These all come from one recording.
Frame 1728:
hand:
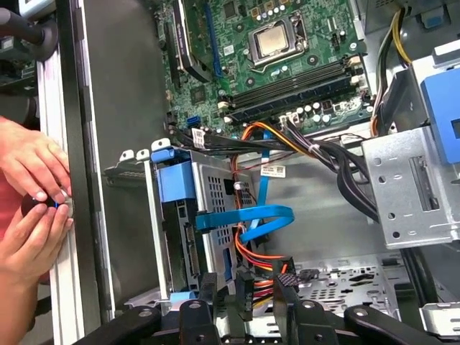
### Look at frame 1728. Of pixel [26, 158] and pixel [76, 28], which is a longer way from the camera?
pixel [26, 158]

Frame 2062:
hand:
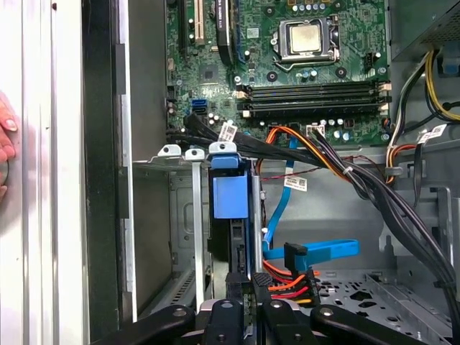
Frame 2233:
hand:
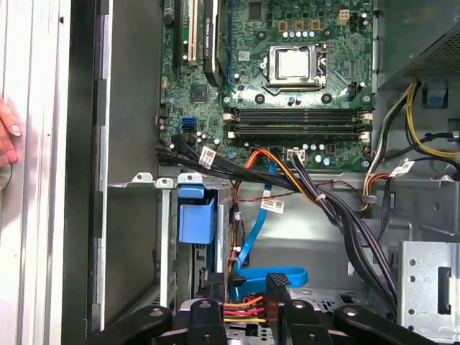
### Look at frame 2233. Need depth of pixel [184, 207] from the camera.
about 198 millimeters

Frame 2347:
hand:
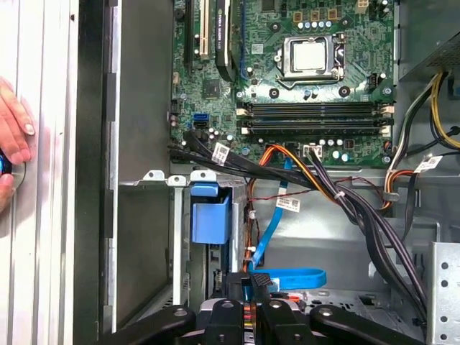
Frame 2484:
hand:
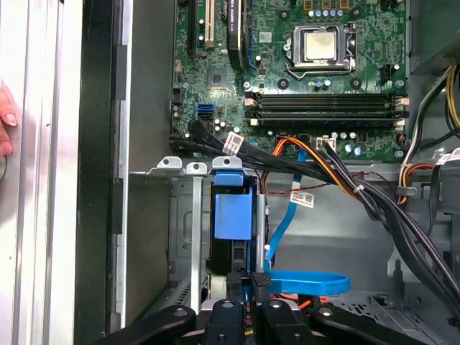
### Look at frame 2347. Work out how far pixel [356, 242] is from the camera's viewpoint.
about 324 millimeters

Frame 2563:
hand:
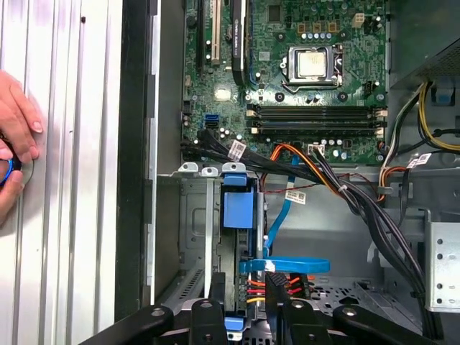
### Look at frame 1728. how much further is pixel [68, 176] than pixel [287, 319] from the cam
about 357 millimeters

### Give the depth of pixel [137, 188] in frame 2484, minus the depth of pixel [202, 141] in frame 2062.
-44 millimeters

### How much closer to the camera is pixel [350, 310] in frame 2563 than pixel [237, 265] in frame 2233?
155 millimeters

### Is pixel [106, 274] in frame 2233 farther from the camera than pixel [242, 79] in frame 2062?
nope

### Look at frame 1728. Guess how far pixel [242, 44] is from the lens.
about 362 millimeters

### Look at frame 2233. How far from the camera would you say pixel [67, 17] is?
about 390 millimeters

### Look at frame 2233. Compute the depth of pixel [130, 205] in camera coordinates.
about 279 millimeters

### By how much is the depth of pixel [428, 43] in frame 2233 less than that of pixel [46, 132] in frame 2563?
178 millimeters

